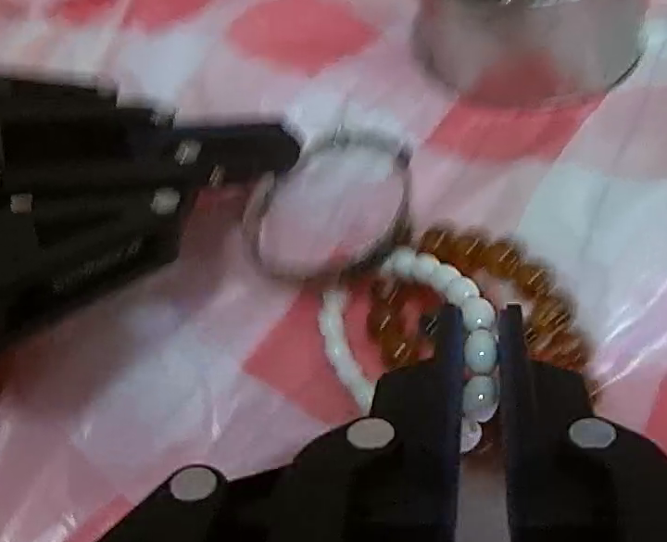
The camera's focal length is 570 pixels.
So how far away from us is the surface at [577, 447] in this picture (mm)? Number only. 74
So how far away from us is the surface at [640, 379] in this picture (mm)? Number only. 130
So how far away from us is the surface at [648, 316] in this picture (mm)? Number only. 135
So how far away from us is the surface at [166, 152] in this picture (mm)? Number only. 169
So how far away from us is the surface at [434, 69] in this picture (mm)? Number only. 229
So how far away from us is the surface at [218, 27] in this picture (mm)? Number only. 247
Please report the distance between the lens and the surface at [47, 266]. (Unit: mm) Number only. 118
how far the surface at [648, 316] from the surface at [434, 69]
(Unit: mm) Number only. 143
